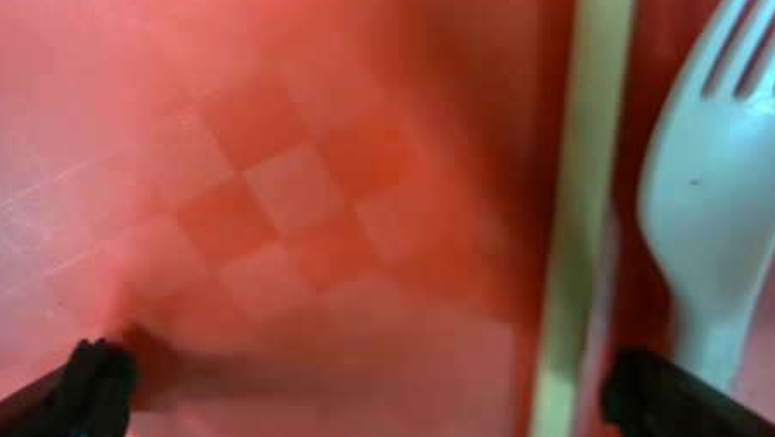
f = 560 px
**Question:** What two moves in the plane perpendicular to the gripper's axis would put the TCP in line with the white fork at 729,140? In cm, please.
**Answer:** right by 5.5, up by 4.0

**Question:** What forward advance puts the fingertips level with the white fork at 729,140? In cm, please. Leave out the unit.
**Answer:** 0.8

